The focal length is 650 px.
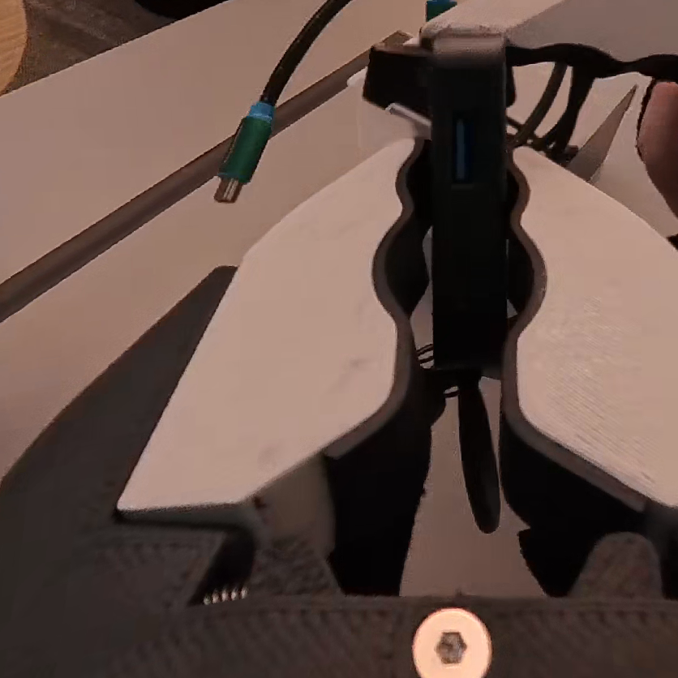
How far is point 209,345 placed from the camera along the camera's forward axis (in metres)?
0.088

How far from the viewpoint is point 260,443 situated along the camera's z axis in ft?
0.252

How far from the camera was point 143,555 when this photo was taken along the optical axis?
7.1 centimetres

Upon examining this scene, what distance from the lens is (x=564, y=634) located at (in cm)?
5.4

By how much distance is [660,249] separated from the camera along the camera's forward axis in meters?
0.089

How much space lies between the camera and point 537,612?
5.6cm

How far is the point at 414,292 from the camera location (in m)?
0.104

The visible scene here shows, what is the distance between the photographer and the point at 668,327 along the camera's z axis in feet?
0.257
